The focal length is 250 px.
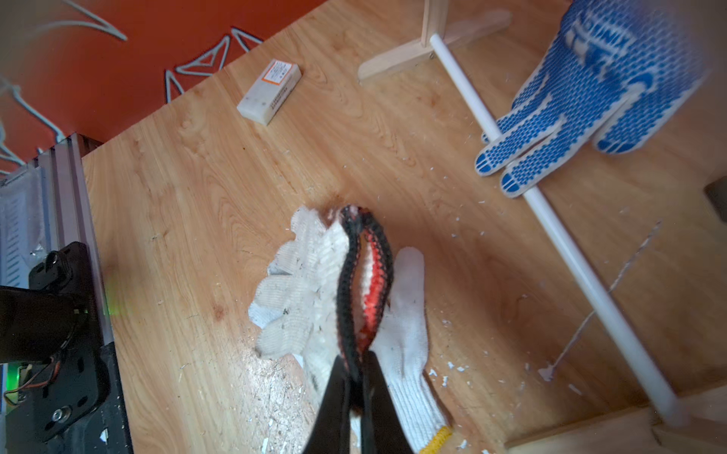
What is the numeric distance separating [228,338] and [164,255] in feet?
0.444

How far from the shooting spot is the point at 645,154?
0.261m

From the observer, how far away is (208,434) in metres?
0.234

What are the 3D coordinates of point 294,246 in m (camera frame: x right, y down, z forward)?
(-0.058, 0.022, 0.241)

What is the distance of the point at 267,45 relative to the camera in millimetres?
432

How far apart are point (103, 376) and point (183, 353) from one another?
9.0 centimetres

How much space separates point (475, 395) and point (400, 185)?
199 millimetres

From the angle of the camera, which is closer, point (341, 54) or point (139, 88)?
point (341, 54)

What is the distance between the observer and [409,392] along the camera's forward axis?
0.705 ft

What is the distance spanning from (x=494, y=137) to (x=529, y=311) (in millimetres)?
167

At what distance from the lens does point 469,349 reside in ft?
0.738

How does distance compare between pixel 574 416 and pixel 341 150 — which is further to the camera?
pixel 341 150

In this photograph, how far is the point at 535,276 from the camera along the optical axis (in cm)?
23.7

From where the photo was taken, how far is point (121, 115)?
45.4 cm

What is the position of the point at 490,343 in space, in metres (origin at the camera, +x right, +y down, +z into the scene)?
(0.119, 0.101, 0.224)

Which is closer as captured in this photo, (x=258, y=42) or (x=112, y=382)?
(x=112, y=382)

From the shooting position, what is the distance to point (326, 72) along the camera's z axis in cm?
38.3
